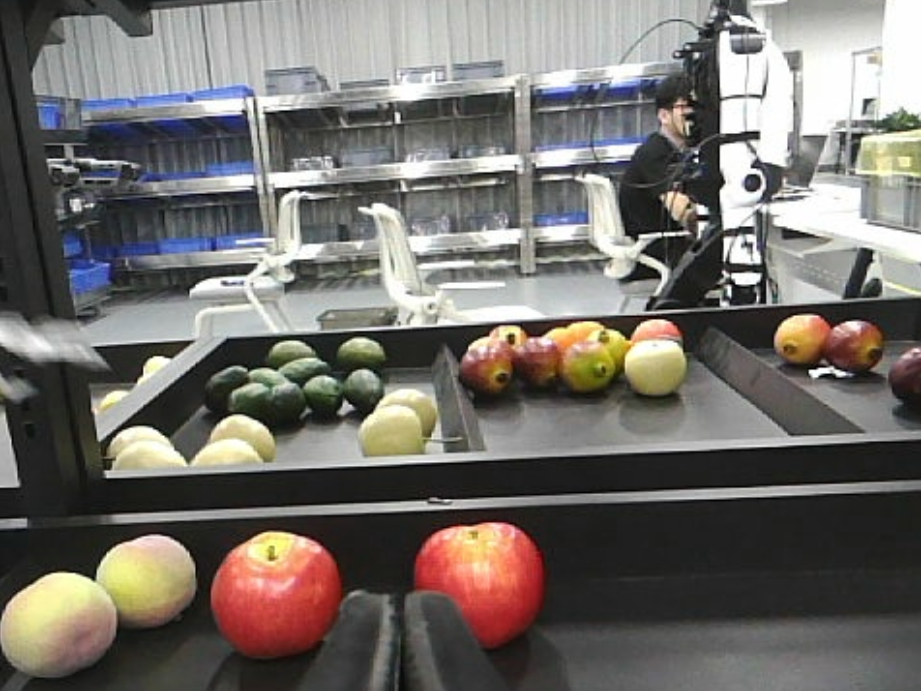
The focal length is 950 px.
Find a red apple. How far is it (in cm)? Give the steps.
Pixel: (277, 581)
Opposite edges: (209, 594), (341, 594)
Span in the image = 341 - 209 = 132 px
Real span ≈ 9.8 cm
Distance = focal length * real span / span in the image = 950 * 9.8 / 132 = 70.5 cm
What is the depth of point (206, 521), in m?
0.83
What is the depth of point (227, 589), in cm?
70.5
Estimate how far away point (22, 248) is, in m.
0.82
